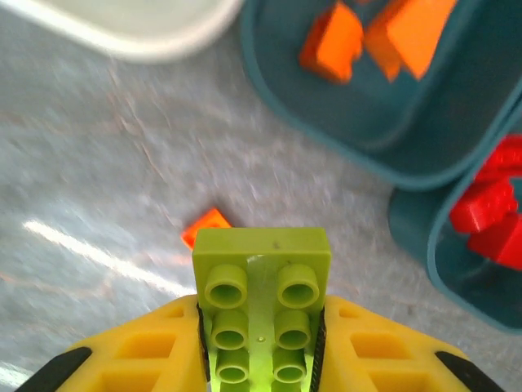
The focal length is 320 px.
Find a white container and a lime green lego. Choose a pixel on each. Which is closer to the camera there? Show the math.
White container: pixel (134, 30), depth ≈ 14.8 cm
Lime green lego: pixel (262, 278), depth ≈ 7.7 cm
Depths: 7.7 < 14.8
Answer: lime green lego
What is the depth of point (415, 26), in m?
0.193
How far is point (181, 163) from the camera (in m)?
0.220
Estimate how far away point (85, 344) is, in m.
0.065
